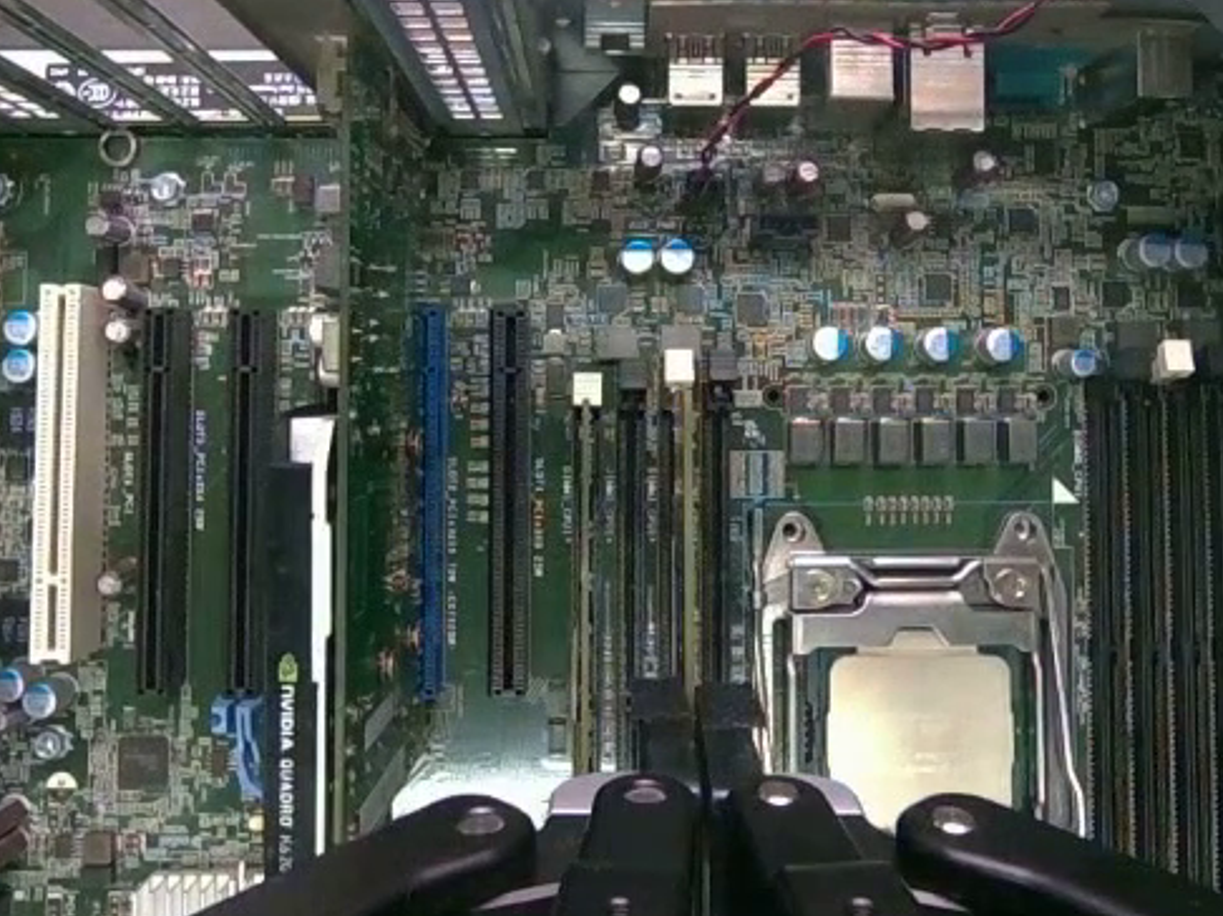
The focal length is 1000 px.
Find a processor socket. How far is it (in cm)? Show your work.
Location: (914, 715)
Edges: (826, 731), (1015, 731)
Span in pixels = 1015 - 826 = 189 px
Physical span ≈ 4.4 cm
Distance = focal length · physical span / span in pixels = 1000 · 4.4 / 189 = 23.3 cm
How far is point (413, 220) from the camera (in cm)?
21.7
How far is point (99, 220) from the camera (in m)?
0.23
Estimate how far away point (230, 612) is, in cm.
23.1
